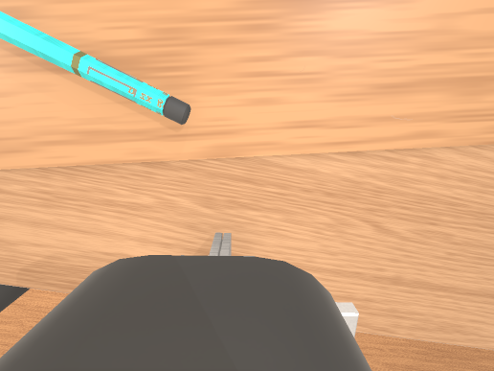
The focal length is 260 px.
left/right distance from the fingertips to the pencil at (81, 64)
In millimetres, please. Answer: Left by 54mm.
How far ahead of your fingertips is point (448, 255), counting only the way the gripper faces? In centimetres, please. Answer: 1.1cm.
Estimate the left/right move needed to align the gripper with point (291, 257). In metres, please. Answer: Right by 0.039m.
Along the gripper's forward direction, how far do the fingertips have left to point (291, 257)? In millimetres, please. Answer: 8mm.
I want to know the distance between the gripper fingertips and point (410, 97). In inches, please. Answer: 4.5in.
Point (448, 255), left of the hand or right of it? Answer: Right.
